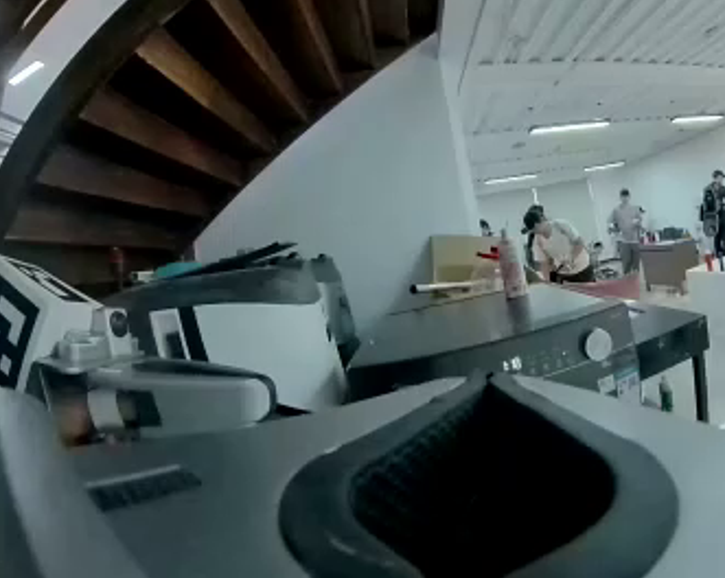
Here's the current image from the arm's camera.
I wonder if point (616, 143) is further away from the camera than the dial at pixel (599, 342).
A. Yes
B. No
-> A.
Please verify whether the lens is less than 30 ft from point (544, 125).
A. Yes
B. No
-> A.
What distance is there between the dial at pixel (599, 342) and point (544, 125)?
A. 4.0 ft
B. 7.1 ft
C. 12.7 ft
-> C.
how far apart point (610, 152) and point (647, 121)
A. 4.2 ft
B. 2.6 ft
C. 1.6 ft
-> B.
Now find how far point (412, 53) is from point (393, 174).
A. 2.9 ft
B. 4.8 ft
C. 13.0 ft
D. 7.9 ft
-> A.
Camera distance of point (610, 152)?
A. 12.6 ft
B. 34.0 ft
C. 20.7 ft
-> A.
